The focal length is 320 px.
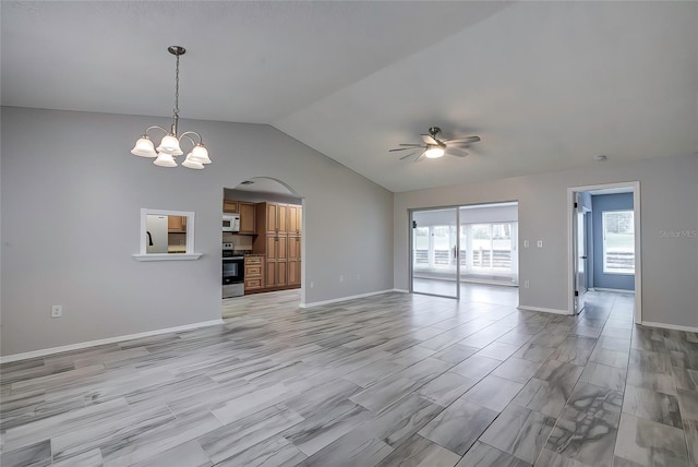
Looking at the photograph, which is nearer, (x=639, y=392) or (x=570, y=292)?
(x=639, y=392)

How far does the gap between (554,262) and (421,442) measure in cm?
478

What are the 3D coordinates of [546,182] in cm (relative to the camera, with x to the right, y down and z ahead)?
(353, -91, 562)

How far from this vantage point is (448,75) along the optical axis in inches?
142

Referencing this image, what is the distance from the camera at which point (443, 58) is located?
339cm

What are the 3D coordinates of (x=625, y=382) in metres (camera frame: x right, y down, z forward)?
(2.49, 1.34, 2.83)

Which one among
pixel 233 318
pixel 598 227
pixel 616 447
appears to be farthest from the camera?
pixel 598 227

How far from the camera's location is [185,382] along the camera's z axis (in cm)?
288

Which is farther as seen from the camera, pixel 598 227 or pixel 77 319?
pixel 598 227

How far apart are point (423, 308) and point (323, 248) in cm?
225

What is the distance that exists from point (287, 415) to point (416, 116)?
3926mm

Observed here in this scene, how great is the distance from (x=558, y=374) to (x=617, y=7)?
3.19m

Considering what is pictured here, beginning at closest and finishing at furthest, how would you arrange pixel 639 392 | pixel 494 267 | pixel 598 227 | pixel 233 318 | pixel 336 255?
pixel 639 392 < pixel 233 318 < pixel 336 255 < pixel 598 227 < pixel 494 267

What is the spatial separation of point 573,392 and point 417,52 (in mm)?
3533

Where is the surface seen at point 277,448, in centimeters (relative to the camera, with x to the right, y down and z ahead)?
(-44, 134, 196)

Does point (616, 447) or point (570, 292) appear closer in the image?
point (616, 447)

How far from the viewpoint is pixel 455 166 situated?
589cm

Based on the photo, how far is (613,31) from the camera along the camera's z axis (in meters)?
2.73

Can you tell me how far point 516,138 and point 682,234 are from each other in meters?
2.69

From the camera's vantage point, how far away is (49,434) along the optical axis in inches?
83.5

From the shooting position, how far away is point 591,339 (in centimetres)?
404

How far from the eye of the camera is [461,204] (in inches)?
264

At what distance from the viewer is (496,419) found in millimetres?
2242
